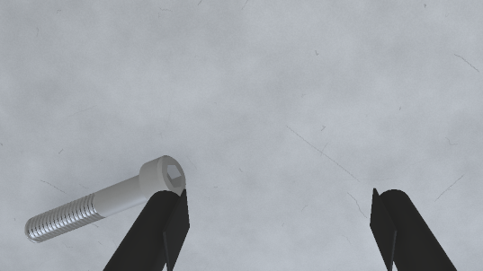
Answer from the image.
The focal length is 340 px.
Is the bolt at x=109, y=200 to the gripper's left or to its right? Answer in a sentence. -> With respect to the fingers, the bolt at x=109, y=200 is located on the left.
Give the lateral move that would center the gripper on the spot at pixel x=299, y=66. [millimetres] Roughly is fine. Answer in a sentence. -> For the fingers to line up with the spot at pixel x=299, y=66, the hand should shift 12 millimetres right.
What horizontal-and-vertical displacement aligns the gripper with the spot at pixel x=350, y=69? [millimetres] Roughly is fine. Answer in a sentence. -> The horizontal and vertical correction to target the spot at pixel x=350, y=69 is 45 millimetres right and 22 millimetres up.
